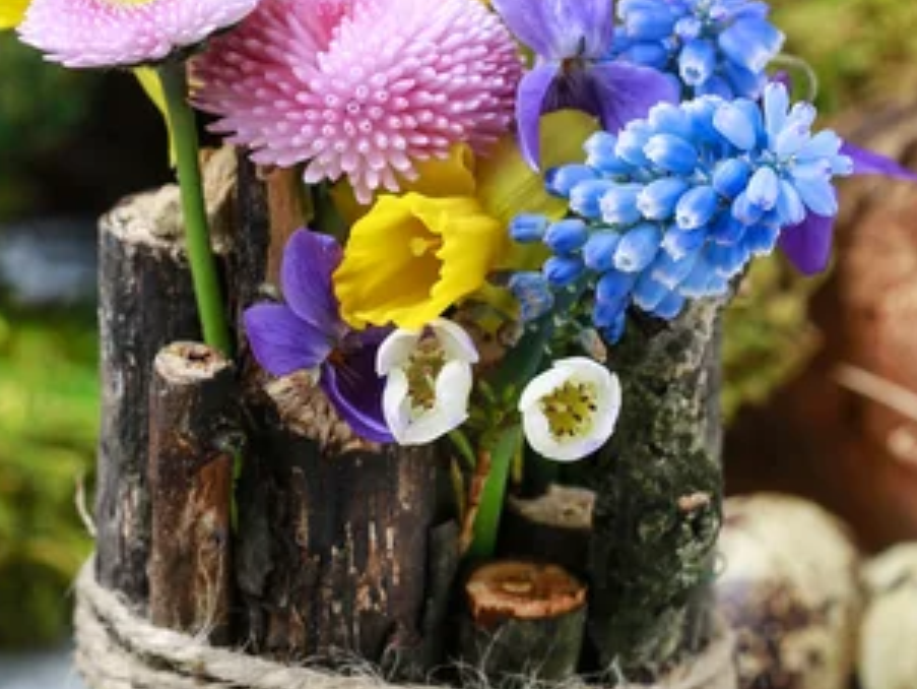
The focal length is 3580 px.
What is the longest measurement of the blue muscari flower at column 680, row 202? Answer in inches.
1.5
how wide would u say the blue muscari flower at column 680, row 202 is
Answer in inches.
0.8
